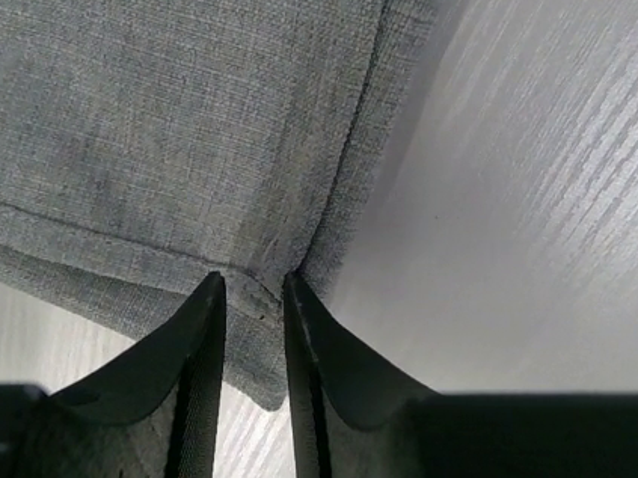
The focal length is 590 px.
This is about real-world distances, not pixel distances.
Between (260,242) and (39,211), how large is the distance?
6.8cm

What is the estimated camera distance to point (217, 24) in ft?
0.441

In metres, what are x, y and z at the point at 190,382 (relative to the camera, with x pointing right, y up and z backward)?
(-0.018, -0.020, -0.082)

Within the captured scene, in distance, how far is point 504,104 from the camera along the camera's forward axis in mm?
129

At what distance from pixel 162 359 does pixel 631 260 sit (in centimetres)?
10.5

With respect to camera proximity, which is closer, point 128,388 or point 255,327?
point 128,388

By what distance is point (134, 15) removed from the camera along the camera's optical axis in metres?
0.138

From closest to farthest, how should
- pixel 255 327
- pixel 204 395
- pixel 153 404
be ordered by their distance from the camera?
pixel 153 404
pixel 204 395
pixel 255 327

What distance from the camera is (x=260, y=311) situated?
0.161m

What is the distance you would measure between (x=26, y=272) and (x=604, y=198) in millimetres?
158

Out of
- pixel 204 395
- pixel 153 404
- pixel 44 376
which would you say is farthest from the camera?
pixel 44 376

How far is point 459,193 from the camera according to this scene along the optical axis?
13.9cm

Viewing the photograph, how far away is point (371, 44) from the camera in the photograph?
0.420ft

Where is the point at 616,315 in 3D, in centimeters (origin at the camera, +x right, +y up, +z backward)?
(6.8, -1.8, -14.3)

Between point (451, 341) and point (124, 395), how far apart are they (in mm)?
101

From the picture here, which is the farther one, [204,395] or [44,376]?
[44,376]

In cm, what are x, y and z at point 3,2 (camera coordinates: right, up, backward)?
(-8.3, 6.2, -14.4)

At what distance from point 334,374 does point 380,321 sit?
0.074 m

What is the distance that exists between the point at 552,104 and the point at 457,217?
0.105ft

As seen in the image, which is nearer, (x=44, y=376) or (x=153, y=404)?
(x=153, y=404)

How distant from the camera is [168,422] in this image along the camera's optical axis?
0.065 m

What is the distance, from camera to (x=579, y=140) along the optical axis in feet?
0.421

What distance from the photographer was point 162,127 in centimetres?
14.8
